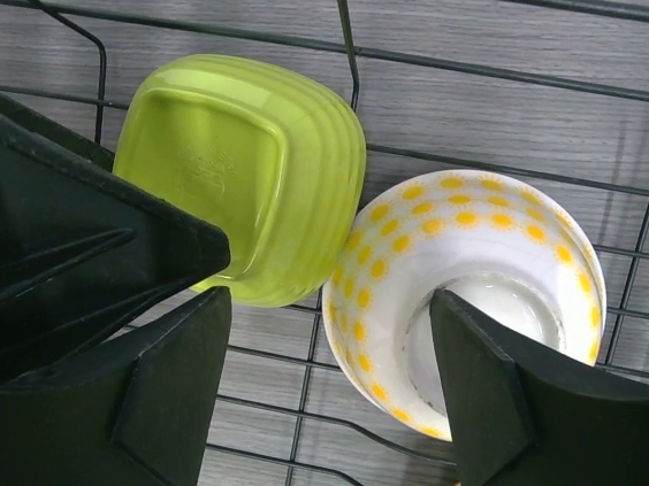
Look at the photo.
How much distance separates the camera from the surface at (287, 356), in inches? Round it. ~9 inches
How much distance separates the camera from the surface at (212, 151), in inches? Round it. ~6 inches
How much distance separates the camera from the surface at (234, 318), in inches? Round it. ~9 inches
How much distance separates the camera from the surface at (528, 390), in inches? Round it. ~3 inches
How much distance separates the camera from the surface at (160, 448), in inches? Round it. ~4 inches
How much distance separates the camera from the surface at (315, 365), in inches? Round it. ~9 inches
